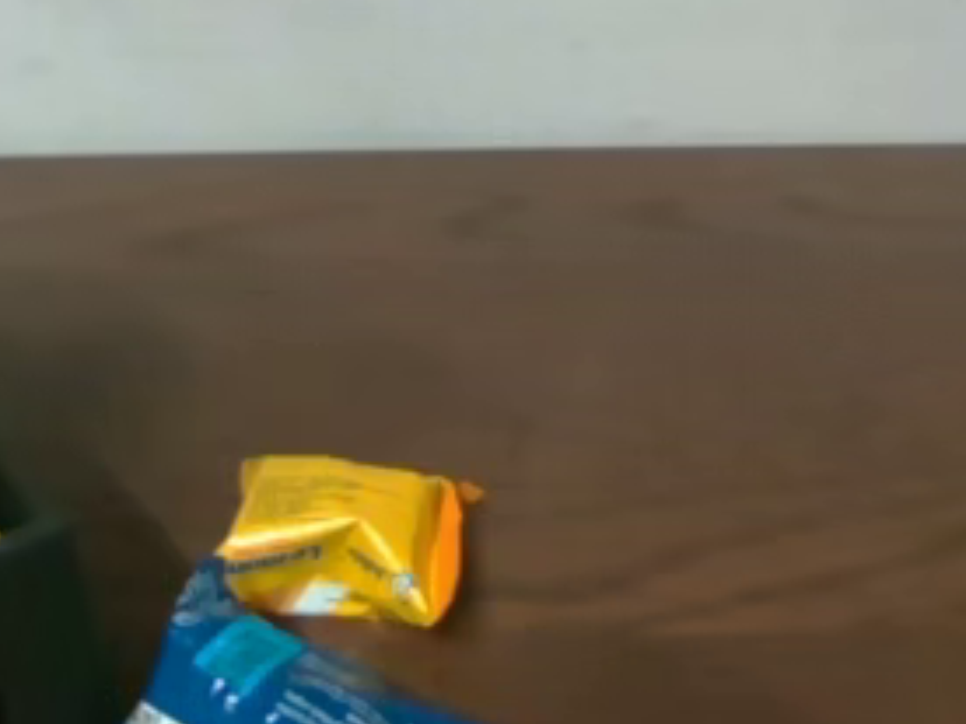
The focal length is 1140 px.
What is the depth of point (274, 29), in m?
0.58
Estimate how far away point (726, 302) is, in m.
0.47
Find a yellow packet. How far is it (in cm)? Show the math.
Pixel: (337, 547)
Edge pixels: (236, 523), (457, 560)
Apparent span = sqrt((457 - 236)^2 + (560 - 523)^2) = 224 px
Actual span: about 6.1 cm
Distance from the camera = focal length * actual span / apparent span = 1140 * 6.1 / 224 = 31.0 cm
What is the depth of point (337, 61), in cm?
59.0
